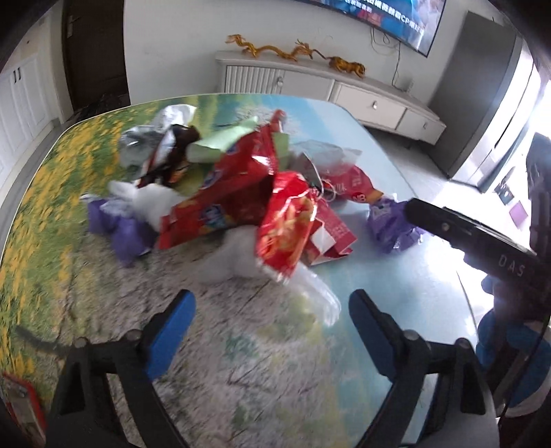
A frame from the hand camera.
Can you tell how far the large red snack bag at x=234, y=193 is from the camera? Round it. About 12 cm.
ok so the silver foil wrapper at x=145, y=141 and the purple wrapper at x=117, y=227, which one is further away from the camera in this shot The silver foil wrapper.
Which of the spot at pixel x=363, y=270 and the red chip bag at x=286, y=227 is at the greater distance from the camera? The spot at pixel x=363, y=270.
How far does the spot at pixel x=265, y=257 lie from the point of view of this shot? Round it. About 11 cm.
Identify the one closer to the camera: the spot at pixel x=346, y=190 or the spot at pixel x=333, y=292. The spot at pixel x=333, y=292.
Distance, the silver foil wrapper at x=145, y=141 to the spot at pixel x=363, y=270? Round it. About 23 cm.
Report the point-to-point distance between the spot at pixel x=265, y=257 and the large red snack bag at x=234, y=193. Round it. About 4 cm.
